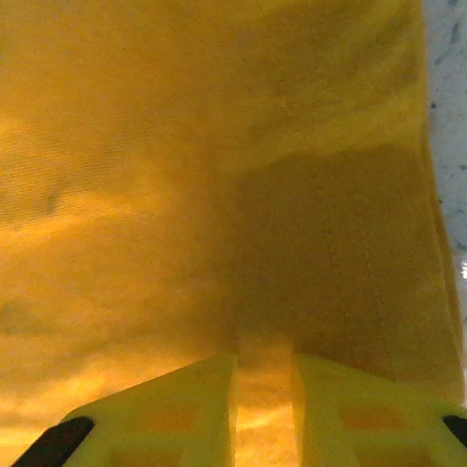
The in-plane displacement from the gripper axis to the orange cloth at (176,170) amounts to 2.0 cm to the left and 4.1 cm up.
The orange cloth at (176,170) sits 5.0 cm from the gripper's fingertips.
